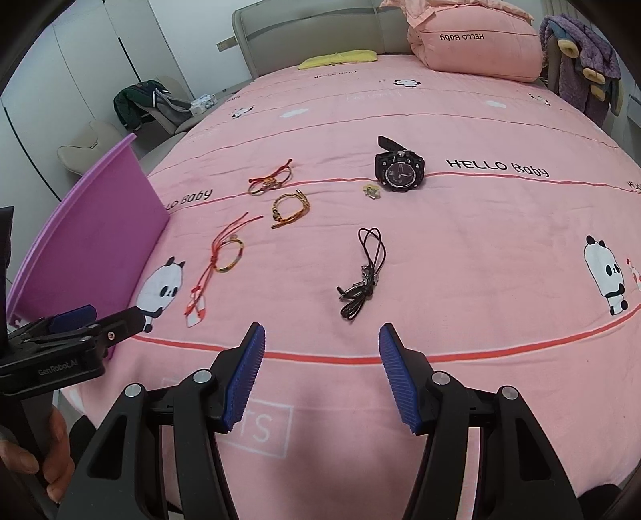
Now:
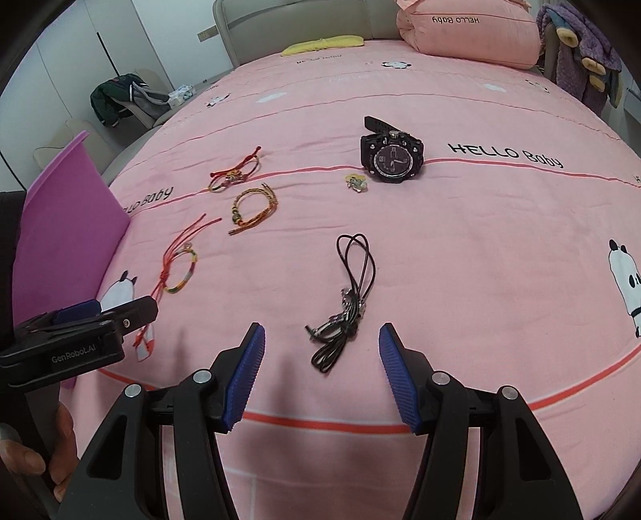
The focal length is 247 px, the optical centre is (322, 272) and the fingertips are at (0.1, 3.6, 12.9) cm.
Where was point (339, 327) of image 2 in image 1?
[360, 289]
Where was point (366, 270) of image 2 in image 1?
[379, 253]
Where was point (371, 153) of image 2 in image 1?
[383, 168]
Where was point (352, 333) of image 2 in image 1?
[369, 293]
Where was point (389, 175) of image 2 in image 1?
[397, 185]
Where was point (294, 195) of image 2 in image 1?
[323, 200]
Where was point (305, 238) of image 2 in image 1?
[334, 231]
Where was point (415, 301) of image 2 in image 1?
[414, 274]
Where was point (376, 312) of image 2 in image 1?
[386, 281]
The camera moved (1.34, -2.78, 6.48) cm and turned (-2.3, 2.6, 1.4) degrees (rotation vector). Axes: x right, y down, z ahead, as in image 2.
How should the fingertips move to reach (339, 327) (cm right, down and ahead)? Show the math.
Match in image 1: (360, 289)
Lens distortion: small
Corrected for the turn = (360, 289) rotated by (2.3, -2.6, -1.4) degrees = (349, 278)
Disparity in y = 278 - 327 = -49 px
Pixels from centre = 278 - 272 = 6 px
Depth = (focal length · move down - pixels from centre · move ahead) / disparity = (247 · (-2.78) - 6 · 6.48) / (-49) = (-686.66 - 38.88) / (-49) = -725.54 / (-49) = 14.8 cm
Right of the camera = (x - centre x) · depth / focal length = (339 - 322) · 14.8 / 247 = 1.0 cm
Down from the camera = (y - centre y) · depth / focal length = (327 - 272) · 14.8 / 247 = 3.3 cm
Offset = (right, down, depth) - fingertips = (1.0, 3.3, 14.8) - (0.1, 3.6, 12.9) = (0.9, -0.3, 1.9) cm
Is that point where the fingertips would close? no
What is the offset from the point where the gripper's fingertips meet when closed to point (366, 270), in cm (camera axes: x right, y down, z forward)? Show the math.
Match in image 1: (379, 253)
Lens distortion: small
Corrected for the turn = (379, 253) rotated by (2.3, -2.6, -1.4) degrees = (367, 242)
Disparity in y = 242 - 270 = -28 px
Pixels from centre = 242 - 272 = -30 px
Depth = (focal length · move down - pixels from centre · move ahead) / disparity = (247 · (-2.78) - (-30) · 6.48) / (-28) = (-686.66 - (-194.4)) / (-28) = -492.26 / (-28) = 17.6 cm
Right of the camera = (x - centre x) · depth / focal length = (366 - 322) · 17.6 / 247 = 3.1 cm
Down from the camera = (y - centre y) · depth / focal length = (270 - 272) · 17.6 / 247 = -0.1 cm
Offset = (right, down, depth) - fingertips = (3.1, -0.1, 17.6) - (0.1, 3.6, 12.9) = (3.0, -3.7, 4.7) cm
Is that point where the fingertips would close? no
